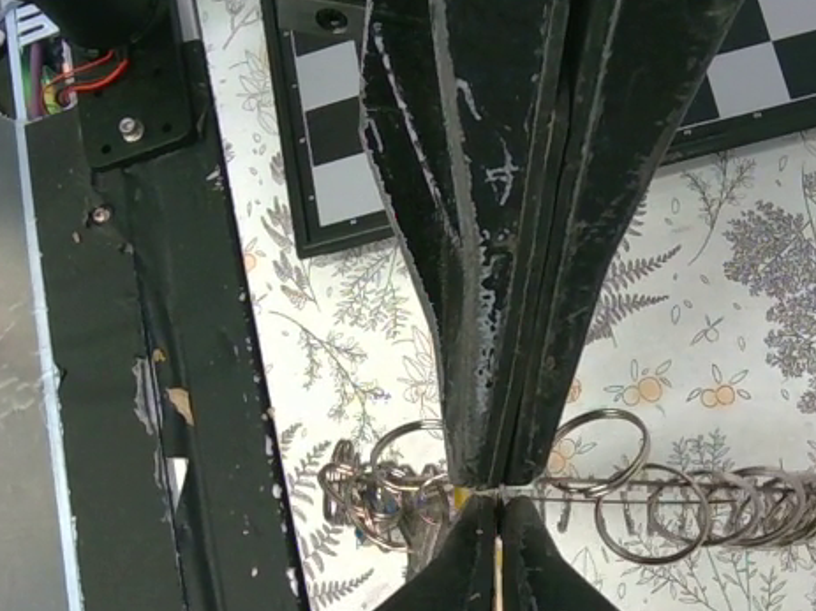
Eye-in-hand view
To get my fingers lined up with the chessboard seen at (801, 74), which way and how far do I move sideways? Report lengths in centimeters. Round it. 15 right
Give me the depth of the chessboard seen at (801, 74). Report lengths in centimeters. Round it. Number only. 38
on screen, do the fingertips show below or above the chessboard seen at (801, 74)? below
